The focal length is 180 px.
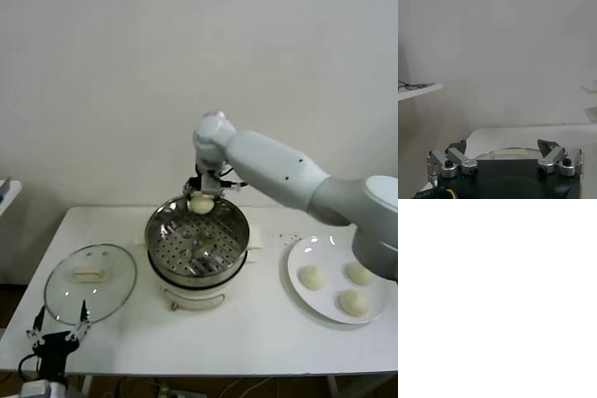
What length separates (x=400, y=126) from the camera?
91.3 centimetres

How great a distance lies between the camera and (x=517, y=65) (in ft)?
2.32

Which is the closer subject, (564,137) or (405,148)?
(564,137)

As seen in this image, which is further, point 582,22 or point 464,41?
point 464,41

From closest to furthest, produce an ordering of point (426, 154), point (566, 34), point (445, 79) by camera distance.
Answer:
point (566, 34) < point (445, 79) < point (426, 154)

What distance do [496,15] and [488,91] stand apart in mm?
298

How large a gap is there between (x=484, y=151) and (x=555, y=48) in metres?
0.44

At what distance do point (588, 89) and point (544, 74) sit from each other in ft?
1.12

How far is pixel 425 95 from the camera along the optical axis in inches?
33.01

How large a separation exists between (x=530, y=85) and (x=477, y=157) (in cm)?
34.8

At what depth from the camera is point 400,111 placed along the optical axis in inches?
35.22

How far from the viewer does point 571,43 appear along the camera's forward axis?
64.6cm

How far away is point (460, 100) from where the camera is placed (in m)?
0.80

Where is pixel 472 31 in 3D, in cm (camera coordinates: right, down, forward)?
(-10.3, -27.8, 72.7)

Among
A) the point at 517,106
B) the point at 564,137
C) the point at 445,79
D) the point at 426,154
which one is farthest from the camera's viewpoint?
the point at 426,154

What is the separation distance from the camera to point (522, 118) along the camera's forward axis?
74.3cm

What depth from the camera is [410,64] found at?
0.83 metres

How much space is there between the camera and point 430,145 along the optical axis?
0.89 meters

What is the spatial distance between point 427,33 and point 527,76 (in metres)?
0.47

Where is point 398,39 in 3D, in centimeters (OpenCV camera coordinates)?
(-46.4, -28.0, 82.0)

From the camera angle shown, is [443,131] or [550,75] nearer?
[550,75]

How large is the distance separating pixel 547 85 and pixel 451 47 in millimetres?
428

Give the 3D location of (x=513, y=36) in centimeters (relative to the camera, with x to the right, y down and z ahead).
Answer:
(6.0, -24.3, 69.0)
